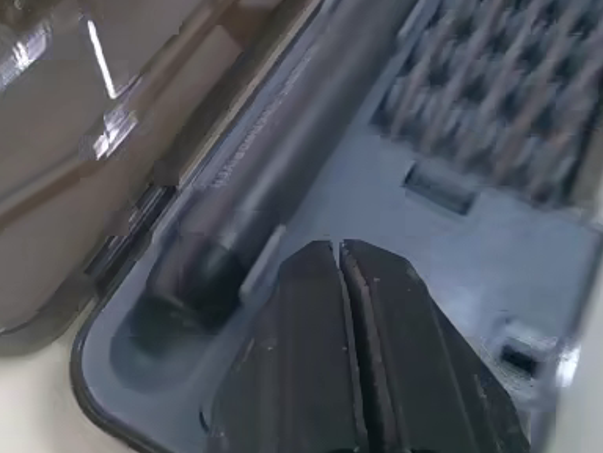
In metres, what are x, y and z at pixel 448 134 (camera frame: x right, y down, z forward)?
(0.032, -0.020, 0.136)

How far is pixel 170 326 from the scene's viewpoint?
116mm

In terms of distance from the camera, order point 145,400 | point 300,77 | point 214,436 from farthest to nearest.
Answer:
point 300,77 > point 145,400 > point 214,436

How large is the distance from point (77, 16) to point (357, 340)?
13.0 cm

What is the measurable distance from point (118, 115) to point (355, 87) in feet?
0.183

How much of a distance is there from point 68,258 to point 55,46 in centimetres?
6.1

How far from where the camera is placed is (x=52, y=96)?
0.147 m

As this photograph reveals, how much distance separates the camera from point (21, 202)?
133mm

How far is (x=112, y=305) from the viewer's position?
117mm

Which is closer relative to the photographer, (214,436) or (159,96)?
(214,436)

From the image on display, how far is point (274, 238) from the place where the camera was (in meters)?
0.118

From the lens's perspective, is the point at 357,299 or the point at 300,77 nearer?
the point at 357,299

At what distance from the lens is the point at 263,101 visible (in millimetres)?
131

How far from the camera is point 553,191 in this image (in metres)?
0.131

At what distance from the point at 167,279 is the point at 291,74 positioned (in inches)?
2.08

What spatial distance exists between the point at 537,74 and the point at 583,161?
2.3cm

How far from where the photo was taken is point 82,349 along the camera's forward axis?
0.372ft

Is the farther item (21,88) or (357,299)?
(21,88)

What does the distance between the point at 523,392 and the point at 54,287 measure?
0.091 metres

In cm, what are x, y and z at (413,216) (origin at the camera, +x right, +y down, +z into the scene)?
(2.2, -0.2, 12.7)

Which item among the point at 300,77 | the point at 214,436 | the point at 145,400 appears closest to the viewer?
the point at 214,436

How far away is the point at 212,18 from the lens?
0.161 metres

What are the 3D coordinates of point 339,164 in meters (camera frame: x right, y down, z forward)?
(0.008, -0.013, 0.131)
